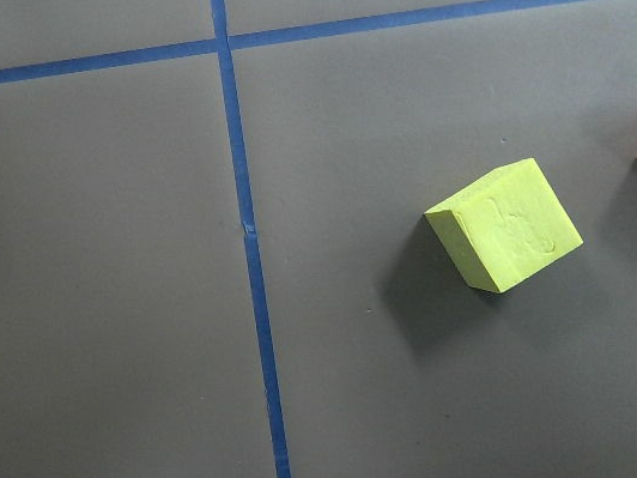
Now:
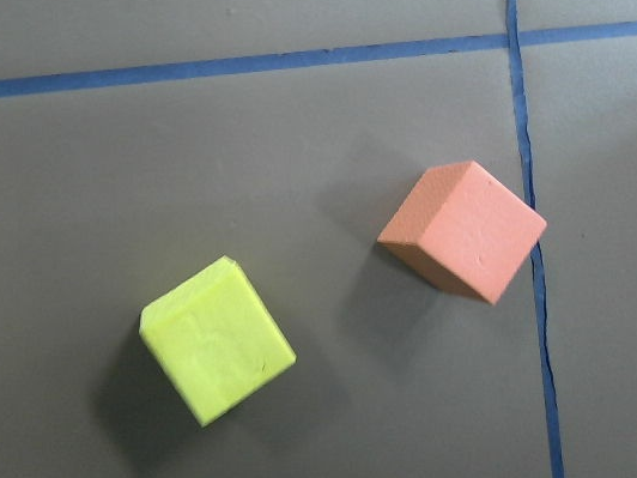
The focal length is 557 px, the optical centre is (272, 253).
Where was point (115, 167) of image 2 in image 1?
[404, 92]
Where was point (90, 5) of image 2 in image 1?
out of view
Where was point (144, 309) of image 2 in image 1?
[429, 209]
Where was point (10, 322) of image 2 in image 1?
[318, 219]
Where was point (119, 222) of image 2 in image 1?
[406, 138]
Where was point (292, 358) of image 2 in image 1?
[579, 242]
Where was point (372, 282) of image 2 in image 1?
[632, 196]
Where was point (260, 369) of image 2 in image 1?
[550, 249]
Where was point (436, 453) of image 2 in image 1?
out of view
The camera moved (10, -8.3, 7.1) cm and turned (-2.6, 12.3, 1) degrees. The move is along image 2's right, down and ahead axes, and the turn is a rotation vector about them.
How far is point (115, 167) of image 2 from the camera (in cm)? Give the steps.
Match in image 1: (404, 92)
Lens distortion: small
With the camera's turn undone = (404, 92) rotated by (2.6, -12.3, -1) degrees = (280, 68)
Shift in x = 280 - 115 = 165 px
Pixels from centre = 280 - 272 = 8 px
Depth = (focal length * move right - pixels from centre * move ahead) / shift = (557 * 10 - 8 * 7.1) / 165 = (5570 - 56.8) / 165 = 5513.2 / 165 = 33.4 cm
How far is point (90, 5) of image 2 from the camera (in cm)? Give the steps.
Match in image 1: out of view, so can't triangulate
Depth: about 32.7 cm
